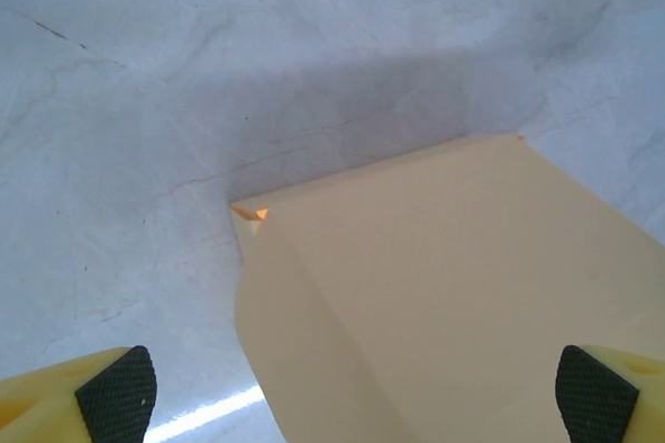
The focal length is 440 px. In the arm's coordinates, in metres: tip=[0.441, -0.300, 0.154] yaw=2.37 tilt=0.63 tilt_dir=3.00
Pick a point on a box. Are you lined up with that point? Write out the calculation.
Box: pixel (470, 291)
Where the gripper would land if it went straight down: (209, 256)
Offset right in the image ≈ 0.067 m
Offset up in the image ≈ -0.003 m
Image right, in the arm's axes = (cos(yaw), sin(yaw)) = (cos(2.37), sin(2.37)) = (-0.717, 0.697)
Image up, in the arm's axes = (-sin(yaw), cos(yaw)) = (-0.697, -0.717)
Move = offset right * image right + offset up * image up = 0.067 * (-0.717, 0.697) + (-0.003) * (-0.697, -0.717) = (-0.046, 0.049) m
New position = tip + move = (0.441, -0.300) + (-0.046, 0.049) = (0.395, -0.251) m
Distance to move = sqrt((-0.046)^2 + 0.049^2) = 0.067 m
Lined up (within 0.02 m)? 0.067 >= 0.02, so no
